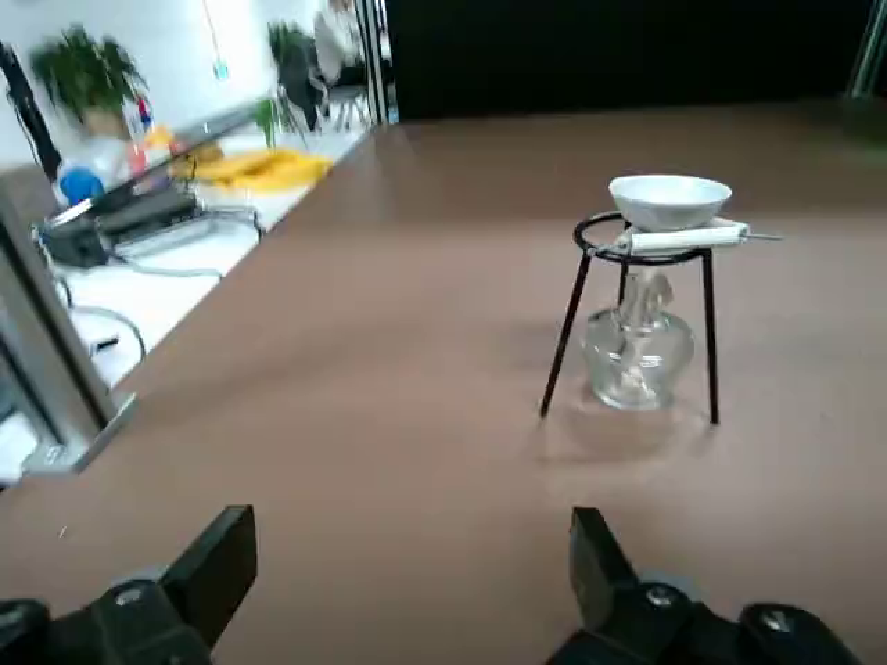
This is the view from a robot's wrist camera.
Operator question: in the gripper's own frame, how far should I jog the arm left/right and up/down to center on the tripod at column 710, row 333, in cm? In the gripper frame, pointing the fingers straight at the tripod at column 710, row 333 calls for a shift of 18.1 centimeters to the right and 2.9 centimeters up.
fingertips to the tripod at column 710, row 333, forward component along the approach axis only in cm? To be level with the tripod at column 710, row 333, the gripper must still advance 20.9 centimeters.
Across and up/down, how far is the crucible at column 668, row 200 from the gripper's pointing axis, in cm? Aligning the claw with the crucible at column 668, row 200 in the gripper's frame takes 12.9 centimeters to the right and 11.0 centimeters up.
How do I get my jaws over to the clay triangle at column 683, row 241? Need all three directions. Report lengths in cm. The gripper-frame move from the fingertips to the clay triangle at column 683, row 241 is 13.8 centimeters to the right, 8.7 centimeters up and 15.6 centimeters forward.
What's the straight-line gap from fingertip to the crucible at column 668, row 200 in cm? From the fingertips, the distance to the crucible at column 668, row 200 comes to 23.2 centimeters.
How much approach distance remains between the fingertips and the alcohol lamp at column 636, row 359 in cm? Depth-wise, along the approach, the alcohol lamp at column 636, row 359 lies in front of the fingers by 22.6 centimeters.
